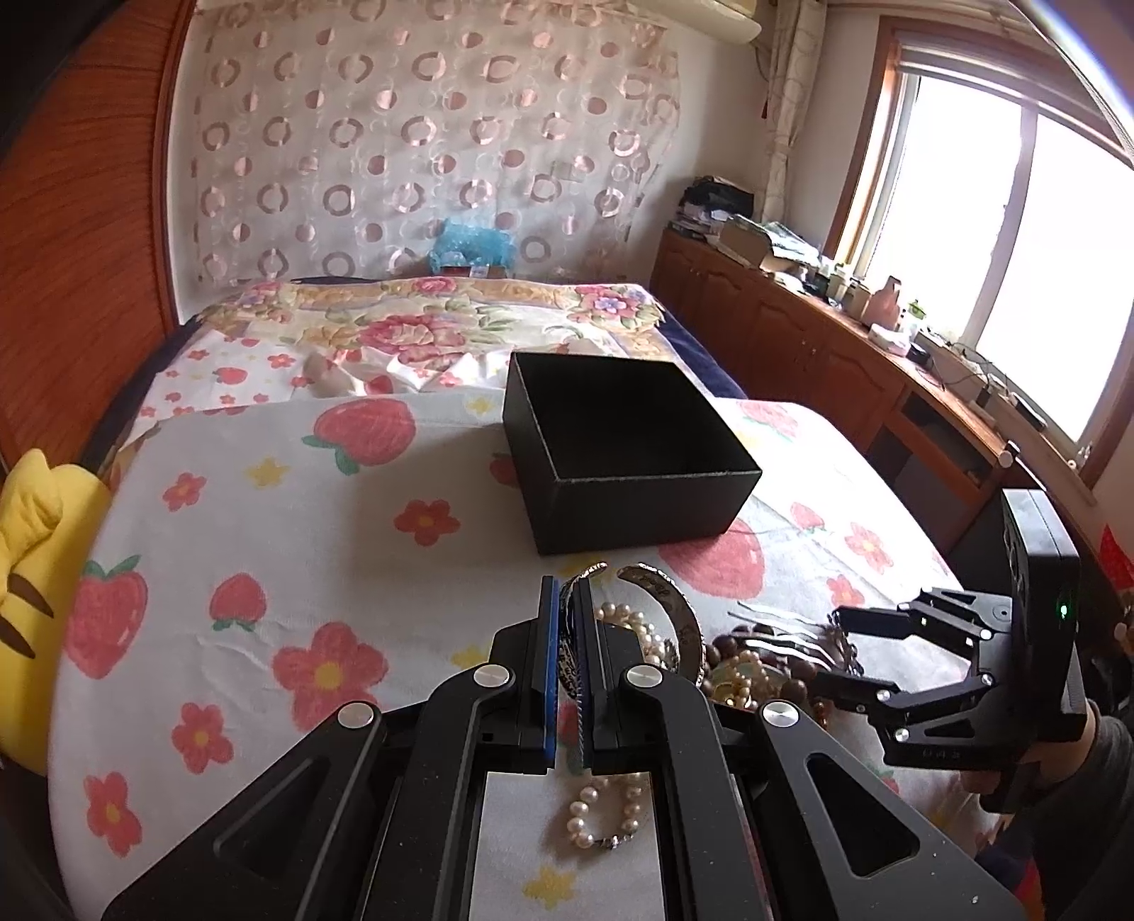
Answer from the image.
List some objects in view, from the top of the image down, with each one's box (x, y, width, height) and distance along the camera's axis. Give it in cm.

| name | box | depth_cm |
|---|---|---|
| blue plastic bag | [429, 220, 86, 54] | 173.6 |
| wooden cabinet | [649, 232, 51, 92] | 198.9 |
| wooden cabinet | [685, 266, 63, 108] | 177.0 |
| pink bottle | [862, 276, 39, 54] | 119.8 |
| floral bedspread | [123, 277, 552, 169] | 81.4 |
| wooden cabinet | [734, 298, 82, 104] | 147.2 |
| wooden cabinet | [801, 327, 103, 126] | 120.0 |
| black open box | [503, 351, 258, 204] | 31.7 |
| brown bead bracelet | [700, 626, 131, 103] | 17.9 |
| pearl bracelet | [566, 772, 83, 77] | 14.9 |

